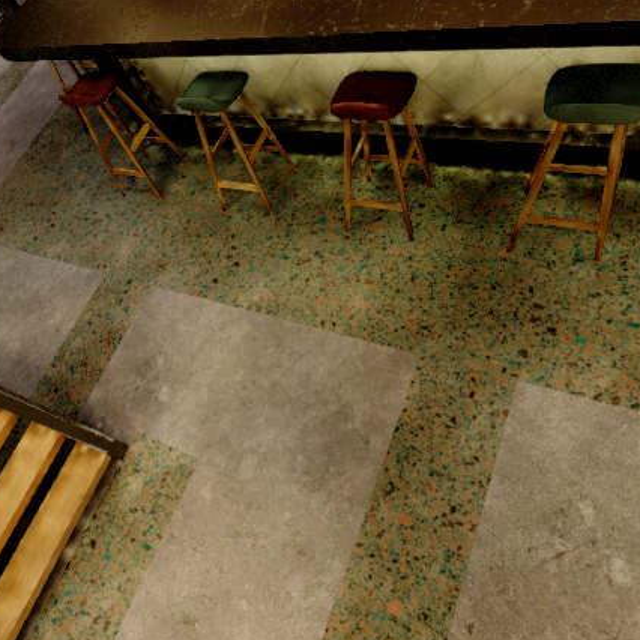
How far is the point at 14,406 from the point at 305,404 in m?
1.51

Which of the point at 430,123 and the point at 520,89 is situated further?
the point at 430,123

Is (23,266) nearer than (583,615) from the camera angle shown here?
No

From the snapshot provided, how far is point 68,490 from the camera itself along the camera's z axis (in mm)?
2672

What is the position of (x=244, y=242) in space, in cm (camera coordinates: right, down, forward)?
(-57, -56, 349)

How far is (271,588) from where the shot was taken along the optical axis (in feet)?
7.75

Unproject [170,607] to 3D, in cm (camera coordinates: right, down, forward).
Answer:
(-79, 151, 241)

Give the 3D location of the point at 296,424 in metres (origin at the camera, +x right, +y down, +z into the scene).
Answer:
(-0.15, 0.60, 2.74)

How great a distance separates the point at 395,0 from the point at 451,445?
217cm

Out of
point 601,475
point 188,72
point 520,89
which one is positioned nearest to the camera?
point 601,475

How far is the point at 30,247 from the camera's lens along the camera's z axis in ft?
13.3

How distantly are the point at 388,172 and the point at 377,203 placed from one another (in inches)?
23.4

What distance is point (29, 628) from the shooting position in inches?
98.4

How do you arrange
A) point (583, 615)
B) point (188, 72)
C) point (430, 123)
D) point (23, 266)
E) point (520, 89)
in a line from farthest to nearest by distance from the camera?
1. point (23, 266)
2. point (188, 72)
3. point (430, 123)
4. point (520, 89)
5. point (583, 615)

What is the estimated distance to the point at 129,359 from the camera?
3222 mm

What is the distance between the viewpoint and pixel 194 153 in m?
4.10

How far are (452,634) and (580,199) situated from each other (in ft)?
8.04

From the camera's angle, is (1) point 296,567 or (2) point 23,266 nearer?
(1) point 296,567

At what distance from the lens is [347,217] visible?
10.5 ft

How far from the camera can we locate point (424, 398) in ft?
8.72

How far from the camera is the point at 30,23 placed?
3.37 meters

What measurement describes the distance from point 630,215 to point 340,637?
2.70 meters

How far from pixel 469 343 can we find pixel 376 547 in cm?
119
